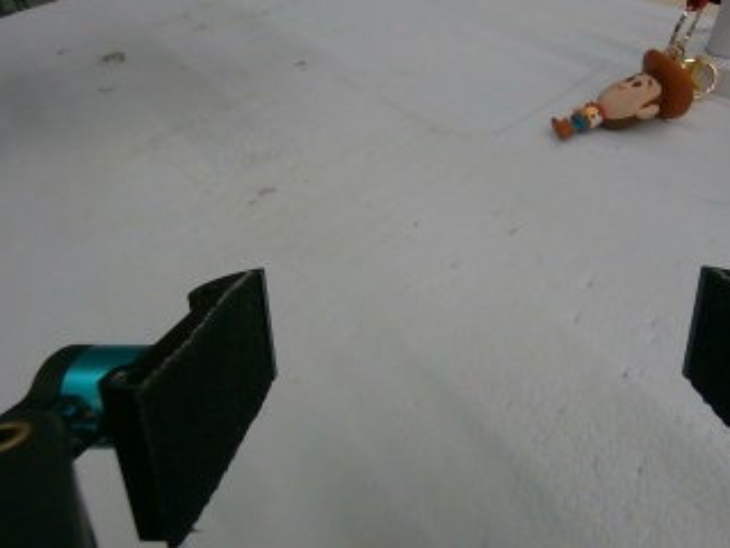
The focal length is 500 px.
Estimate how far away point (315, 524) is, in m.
0.15
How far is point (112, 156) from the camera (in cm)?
28.6
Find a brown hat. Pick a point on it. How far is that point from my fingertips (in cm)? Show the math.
Where the fingertips would meet: at (465, 302), depth ≈ 11.2 cm
Brown hat: at (660, 65), depth ≈ 26.0 cm
Forward = object depth - fingertip depth = 26.0 - 11.2 = 14.8 cm
Right of the fingertips ≈ 11.5 cm
Down from the fingertips ≈ -11.7 cm
Straight-line distance = sqrt(forward^2 + right^2 + down^2) = sqrt(14.8^2 + 11.5^2 + (-11.7)^2) = 22.1 cm
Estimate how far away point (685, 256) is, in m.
0.21
